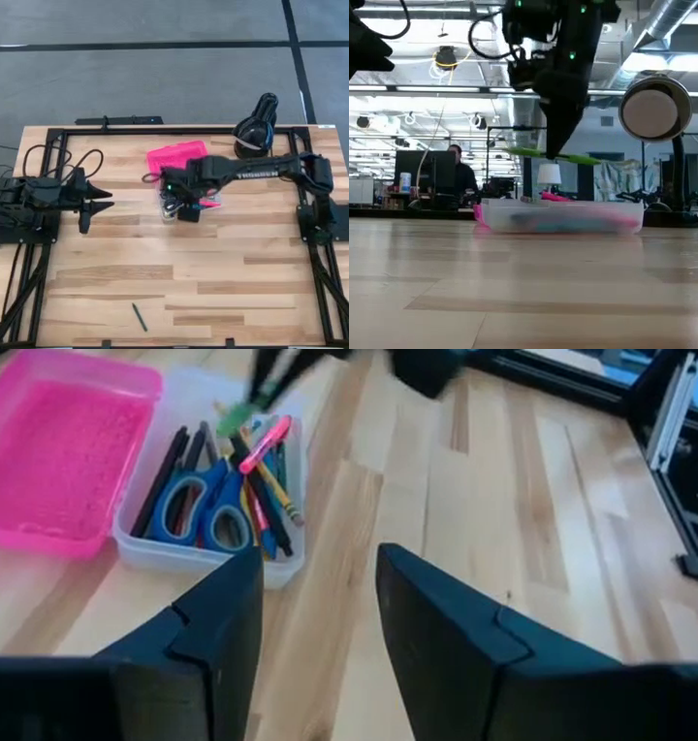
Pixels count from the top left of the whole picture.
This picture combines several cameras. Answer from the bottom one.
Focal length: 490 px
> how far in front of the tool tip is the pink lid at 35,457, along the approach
10.9 inches
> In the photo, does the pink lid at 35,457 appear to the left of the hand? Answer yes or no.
yes
